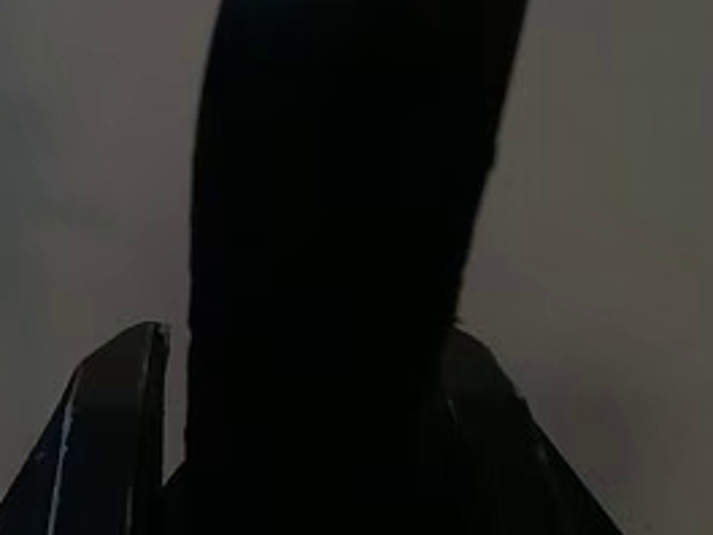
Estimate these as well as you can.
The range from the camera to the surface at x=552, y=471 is 8.4 cm.
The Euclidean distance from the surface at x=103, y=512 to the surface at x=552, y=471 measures 3.2 cm.
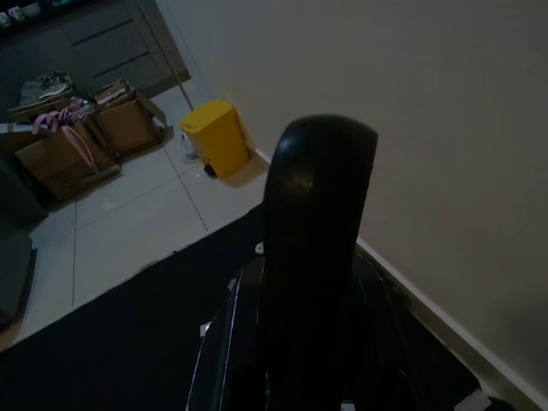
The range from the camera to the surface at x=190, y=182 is 152.1 cm.
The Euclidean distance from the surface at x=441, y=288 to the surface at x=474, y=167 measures 33.6 cm.
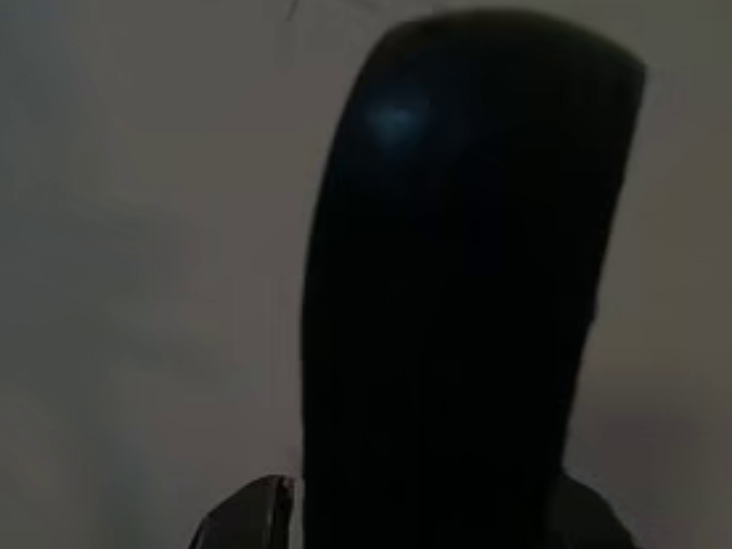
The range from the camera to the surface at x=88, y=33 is 26.5 cm.
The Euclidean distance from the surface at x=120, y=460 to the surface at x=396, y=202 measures 32.8 cm.
